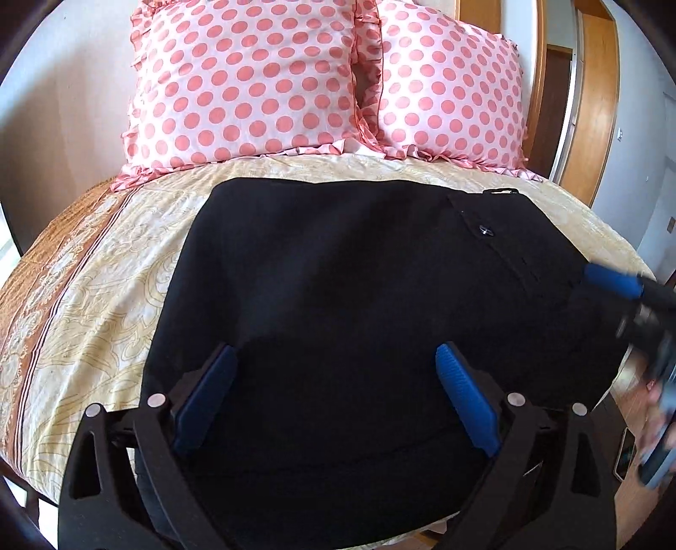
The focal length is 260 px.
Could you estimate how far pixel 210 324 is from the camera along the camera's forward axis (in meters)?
0.114

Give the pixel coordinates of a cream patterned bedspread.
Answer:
(106, 288)

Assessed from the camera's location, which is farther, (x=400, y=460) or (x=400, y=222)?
(x=400, y=222)

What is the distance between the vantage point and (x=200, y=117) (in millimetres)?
323

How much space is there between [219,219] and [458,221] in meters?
0.177

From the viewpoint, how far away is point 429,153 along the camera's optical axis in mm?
445

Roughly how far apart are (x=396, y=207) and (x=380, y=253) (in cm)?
5.2

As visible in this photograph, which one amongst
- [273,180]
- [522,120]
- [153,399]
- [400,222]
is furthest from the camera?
[522,120]

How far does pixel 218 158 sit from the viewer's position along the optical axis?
0.371 m

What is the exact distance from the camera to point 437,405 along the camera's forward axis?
0.094m

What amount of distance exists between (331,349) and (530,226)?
0.207 metres

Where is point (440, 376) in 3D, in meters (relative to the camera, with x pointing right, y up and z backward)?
(0.045, -0.043, -0.100)

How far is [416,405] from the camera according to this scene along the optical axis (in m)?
0.094

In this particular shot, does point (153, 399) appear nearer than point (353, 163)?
Yes

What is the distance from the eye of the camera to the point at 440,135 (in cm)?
41.9

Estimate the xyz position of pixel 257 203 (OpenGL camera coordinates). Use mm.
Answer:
(-57, 52, -175)

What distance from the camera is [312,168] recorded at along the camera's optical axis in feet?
1.122

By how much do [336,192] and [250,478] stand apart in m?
0.183
